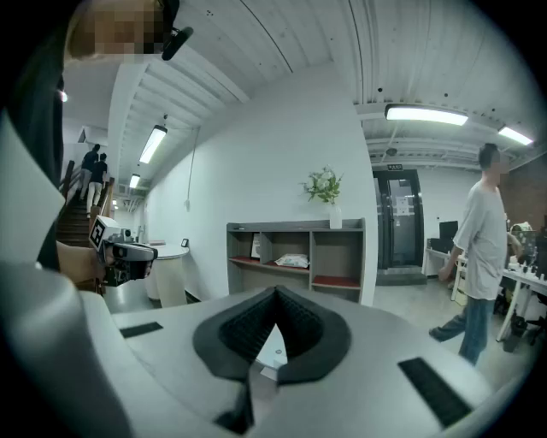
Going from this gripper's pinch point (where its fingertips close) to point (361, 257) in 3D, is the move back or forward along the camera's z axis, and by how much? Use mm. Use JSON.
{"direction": "forward", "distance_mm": 436}

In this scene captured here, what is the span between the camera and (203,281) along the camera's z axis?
1.29 metres

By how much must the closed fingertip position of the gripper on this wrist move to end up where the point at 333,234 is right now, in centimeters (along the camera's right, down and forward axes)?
(33.9, 2.4, 59.4)

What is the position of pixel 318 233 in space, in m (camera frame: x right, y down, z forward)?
(0.252, 0.070, 0.741)

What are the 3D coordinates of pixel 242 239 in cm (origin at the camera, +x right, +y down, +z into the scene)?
(-26.9, 15.1, 101.7)

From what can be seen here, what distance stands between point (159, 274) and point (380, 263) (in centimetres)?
402.2

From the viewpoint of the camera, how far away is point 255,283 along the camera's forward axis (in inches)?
37.55

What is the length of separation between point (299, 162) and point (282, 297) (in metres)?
0.87

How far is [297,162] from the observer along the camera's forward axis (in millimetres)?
832

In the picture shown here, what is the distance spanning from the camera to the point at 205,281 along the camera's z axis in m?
1.28

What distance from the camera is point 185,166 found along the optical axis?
1.67m

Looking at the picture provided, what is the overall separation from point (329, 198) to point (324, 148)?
14.85 inches

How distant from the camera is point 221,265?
114.1 cm

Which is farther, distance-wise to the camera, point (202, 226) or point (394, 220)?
point (394, 220)

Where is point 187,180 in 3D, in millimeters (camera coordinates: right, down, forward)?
(-1253, -587, 1583)

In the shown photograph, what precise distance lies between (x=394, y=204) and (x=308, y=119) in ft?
10.16

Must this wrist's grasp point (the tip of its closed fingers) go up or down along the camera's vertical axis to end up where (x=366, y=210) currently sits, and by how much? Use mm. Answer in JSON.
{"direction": "up", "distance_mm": 111}

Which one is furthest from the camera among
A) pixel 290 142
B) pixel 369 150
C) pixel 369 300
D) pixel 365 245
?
pixel 369 150

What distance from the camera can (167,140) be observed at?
1.74 metres

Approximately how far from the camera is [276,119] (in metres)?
0.93

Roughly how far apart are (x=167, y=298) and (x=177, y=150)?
253.9cm

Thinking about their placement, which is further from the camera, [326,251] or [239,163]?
[239,163]

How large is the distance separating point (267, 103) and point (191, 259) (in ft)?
6.39

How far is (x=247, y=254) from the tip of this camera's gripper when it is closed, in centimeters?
92.8

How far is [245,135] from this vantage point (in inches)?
42.79

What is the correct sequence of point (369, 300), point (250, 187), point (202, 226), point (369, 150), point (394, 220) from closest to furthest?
point (369, 300)
point (250, 187)
point (202, 226)
point (369, 150)
point (394, 220)
